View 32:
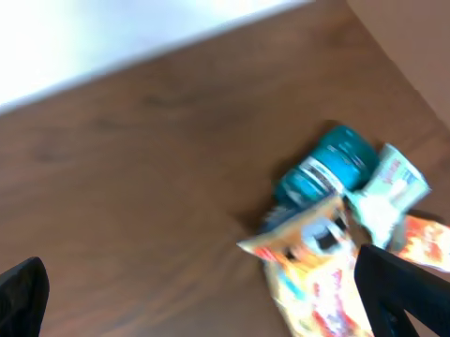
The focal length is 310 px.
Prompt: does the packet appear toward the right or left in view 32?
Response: Right

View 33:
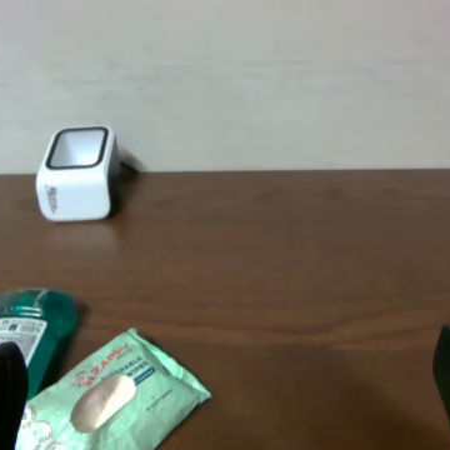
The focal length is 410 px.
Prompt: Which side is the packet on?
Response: Left

